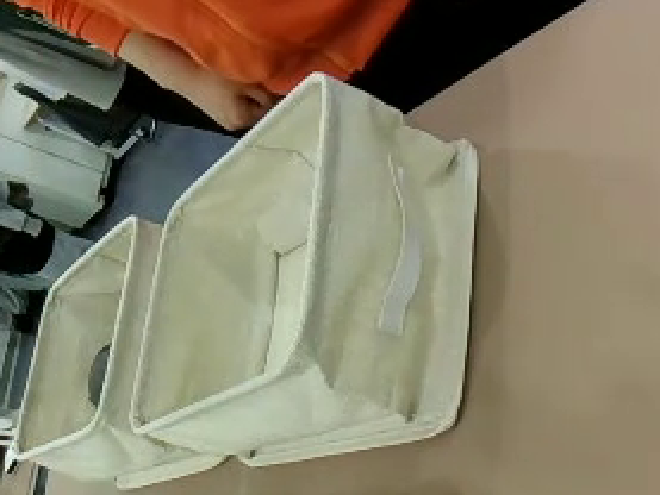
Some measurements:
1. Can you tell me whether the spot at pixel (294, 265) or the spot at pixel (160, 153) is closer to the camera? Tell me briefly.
the spot at pixel (294, 265)
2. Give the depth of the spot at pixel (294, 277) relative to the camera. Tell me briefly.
Approximately 78.2 centimetres.
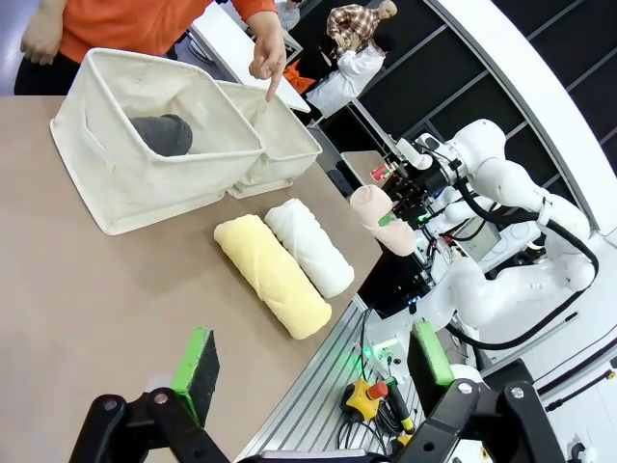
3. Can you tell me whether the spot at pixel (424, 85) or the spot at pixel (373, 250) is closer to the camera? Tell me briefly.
the spot at pixel (373, 250)
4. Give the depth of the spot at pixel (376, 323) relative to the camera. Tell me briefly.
Approximately 105.6 centimetres.
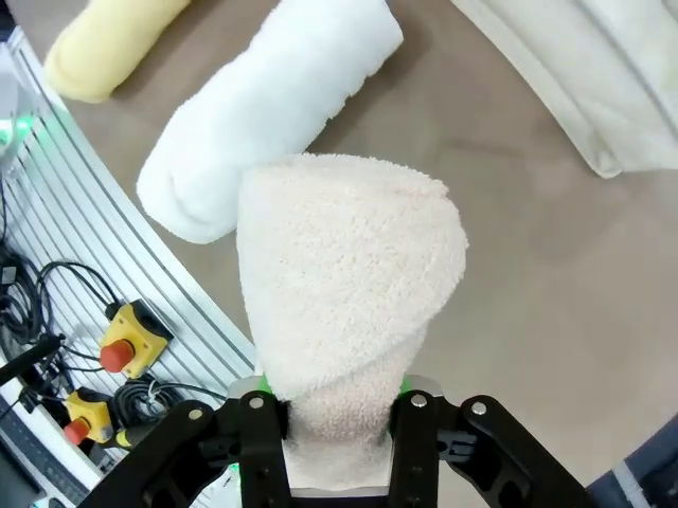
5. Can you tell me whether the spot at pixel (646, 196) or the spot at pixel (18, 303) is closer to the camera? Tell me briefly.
the spot at pixel (646, 196)
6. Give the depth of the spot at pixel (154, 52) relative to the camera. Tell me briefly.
Approximately 27.9 centimetres.
